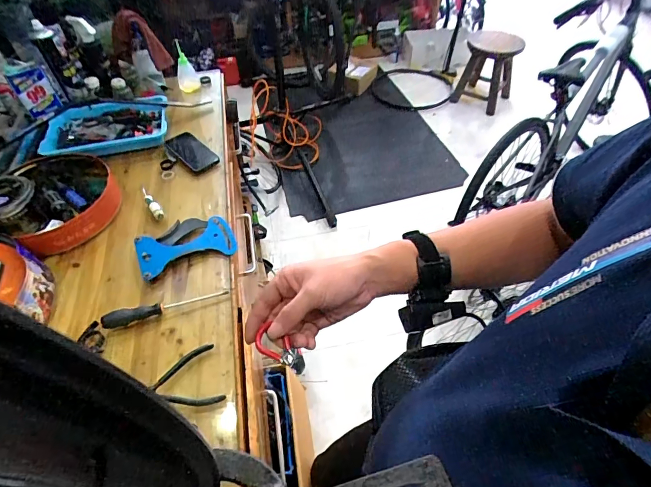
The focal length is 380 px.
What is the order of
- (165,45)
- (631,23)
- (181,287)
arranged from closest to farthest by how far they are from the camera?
(181,287) → (165,45) → (631,23)

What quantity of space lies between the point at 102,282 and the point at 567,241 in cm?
81.3

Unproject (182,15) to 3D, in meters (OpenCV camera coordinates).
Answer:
(-0.689, -1.101, 1.853)

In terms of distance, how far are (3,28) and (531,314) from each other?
1.50 metres

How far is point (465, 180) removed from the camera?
7.921 feet

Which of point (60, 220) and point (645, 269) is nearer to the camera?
point (645, 269)

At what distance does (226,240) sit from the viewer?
2.739 ft

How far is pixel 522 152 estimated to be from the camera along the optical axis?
63.53 inches

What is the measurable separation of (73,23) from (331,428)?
1433 millimetres

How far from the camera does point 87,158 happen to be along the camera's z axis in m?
0.96

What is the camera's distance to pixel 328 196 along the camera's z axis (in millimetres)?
2191

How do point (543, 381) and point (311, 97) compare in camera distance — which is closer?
point (543, 381)

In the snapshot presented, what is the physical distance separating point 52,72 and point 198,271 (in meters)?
0.73

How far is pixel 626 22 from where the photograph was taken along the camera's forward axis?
1.72 metres

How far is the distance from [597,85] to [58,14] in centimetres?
215.1

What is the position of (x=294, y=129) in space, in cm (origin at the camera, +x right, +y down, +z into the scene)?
(-19.1, -71.1, 240.5)

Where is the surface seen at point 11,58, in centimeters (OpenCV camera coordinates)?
(-95.6, -56.5, 117.3)

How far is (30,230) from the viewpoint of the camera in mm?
860

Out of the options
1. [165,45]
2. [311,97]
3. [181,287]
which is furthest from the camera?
[311,97]

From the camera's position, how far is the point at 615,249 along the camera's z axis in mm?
204

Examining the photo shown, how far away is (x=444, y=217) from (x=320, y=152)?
0.89m

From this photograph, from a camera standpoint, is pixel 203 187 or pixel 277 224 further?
pixel 277 224

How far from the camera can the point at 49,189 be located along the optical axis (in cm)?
88.9
